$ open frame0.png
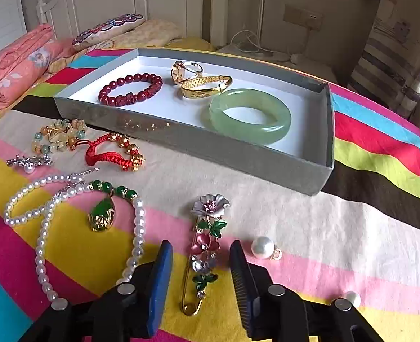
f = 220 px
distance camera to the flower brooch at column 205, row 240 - 12 centimeters
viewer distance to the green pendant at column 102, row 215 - 13 centimeters
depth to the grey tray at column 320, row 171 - 13 centimeters
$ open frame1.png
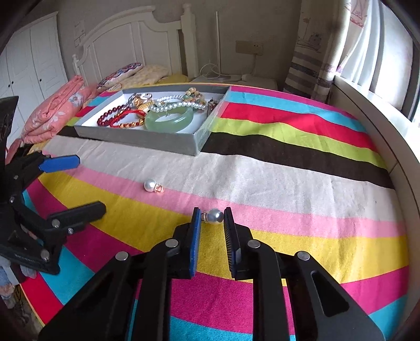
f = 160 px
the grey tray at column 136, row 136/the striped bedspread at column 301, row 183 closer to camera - the striped bedspread
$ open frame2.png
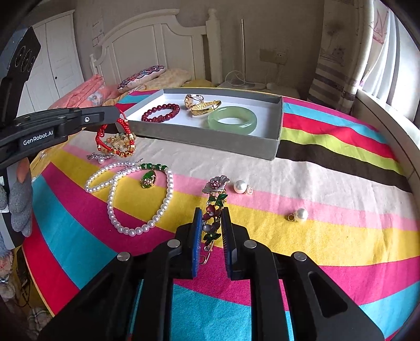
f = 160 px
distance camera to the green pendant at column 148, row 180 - 18 centimeters
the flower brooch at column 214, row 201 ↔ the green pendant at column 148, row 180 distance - 9 centimeters
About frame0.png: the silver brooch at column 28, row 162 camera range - 16 centimeters
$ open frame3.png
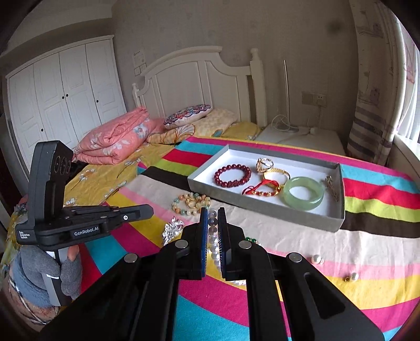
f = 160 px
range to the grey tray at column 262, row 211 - 24 centimeters
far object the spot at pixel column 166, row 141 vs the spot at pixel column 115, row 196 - the spot at pixel column 166, row 141
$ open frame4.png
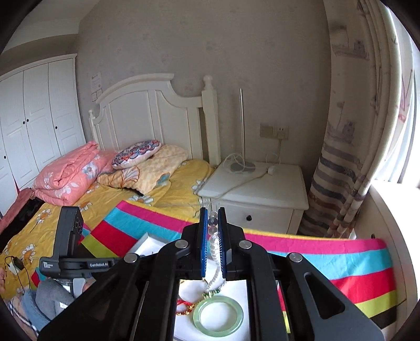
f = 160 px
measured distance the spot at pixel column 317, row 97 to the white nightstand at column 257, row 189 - 63 centimeters
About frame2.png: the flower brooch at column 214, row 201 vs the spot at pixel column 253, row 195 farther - the spot at pixel column 253, row 195
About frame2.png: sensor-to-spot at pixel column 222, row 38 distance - 80 centimeters
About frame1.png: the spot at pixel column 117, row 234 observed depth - 13 centimeters
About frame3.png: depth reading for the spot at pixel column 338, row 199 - 21 centimeters
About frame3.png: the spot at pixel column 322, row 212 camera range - 22 centimeters
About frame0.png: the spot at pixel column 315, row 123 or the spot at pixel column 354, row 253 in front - the spot at pixel column 354, row 253
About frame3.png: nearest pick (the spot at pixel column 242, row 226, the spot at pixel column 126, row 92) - the spot at pixel column 242, row 226
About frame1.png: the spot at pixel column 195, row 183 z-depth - 16 centimeters
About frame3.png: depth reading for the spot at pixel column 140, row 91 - 160 centimeters
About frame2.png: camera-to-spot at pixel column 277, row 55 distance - 76 centimeters
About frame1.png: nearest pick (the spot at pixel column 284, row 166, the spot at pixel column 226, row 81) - the spot at pixel column 284, row 166
